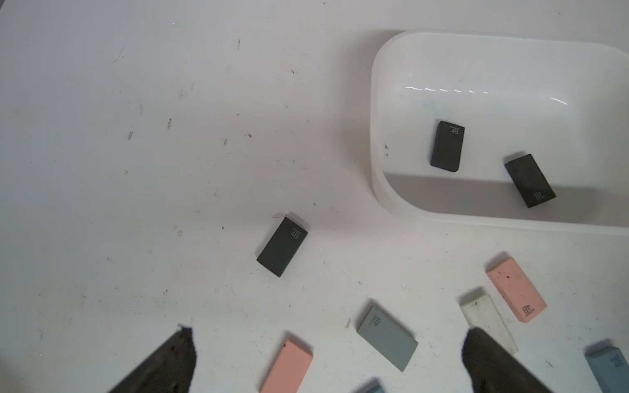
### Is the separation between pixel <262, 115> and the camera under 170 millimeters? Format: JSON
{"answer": false}

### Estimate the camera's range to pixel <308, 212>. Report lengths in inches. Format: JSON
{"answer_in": 10.5}

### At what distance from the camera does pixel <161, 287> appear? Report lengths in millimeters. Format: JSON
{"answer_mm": 254}

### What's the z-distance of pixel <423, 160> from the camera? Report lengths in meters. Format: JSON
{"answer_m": 0.275}

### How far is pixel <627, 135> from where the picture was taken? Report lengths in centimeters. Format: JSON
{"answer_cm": 24.2}

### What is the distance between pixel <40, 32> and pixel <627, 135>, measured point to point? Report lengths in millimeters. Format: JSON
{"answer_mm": 628}

